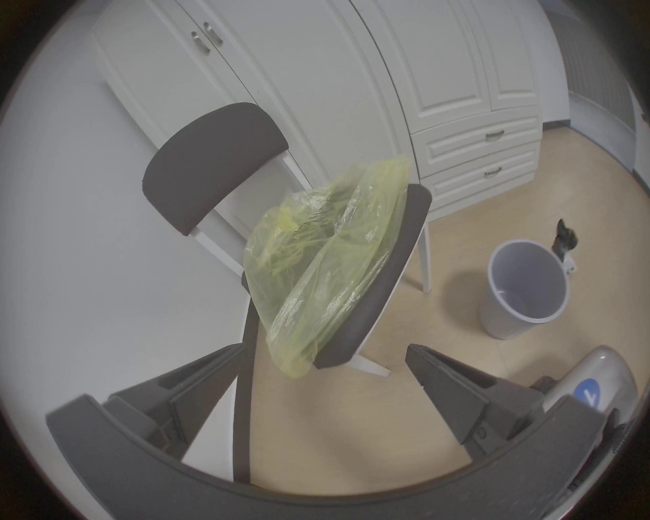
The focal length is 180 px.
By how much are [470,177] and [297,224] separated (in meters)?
0.79

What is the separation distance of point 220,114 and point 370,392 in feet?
3.02

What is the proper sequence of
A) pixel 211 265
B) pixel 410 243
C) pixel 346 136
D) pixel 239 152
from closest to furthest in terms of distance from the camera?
pixel 410 243 < pixel 239 152 < pixel 346 136 < pixel 211 265

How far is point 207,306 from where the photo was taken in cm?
69.3

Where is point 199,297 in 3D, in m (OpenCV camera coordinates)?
(-0.563, 0.163, 0.678)

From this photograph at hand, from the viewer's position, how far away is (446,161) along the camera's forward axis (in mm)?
546

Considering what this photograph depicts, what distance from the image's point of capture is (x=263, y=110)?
1.266ft

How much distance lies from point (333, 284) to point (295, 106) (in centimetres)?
54.5

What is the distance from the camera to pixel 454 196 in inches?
26.14

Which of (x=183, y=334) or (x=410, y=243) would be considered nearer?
(x=410, y=243)

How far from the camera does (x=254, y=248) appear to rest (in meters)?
0.34

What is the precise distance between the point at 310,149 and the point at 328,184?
22.7 centimetres

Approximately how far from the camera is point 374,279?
232mm

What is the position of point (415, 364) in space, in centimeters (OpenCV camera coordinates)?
(5.0, 5.7, 8.1)

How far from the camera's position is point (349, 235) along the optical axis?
0.847 feet

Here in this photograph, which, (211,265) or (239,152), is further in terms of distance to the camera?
(211,265)

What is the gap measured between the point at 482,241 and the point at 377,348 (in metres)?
0.62

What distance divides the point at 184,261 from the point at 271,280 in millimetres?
636

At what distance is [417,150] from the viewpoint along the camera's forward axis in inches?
20.65

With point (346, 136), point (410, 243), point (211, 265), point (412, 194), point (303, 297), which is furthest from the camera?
point (211, 265)

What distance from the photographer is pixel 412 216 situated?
11.03 inches

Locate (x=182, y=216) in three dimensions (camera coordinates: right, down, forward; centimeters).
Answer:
(-32.3, -10.2, 32.5)

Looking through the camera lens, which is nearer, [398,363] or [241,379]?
[398,363]
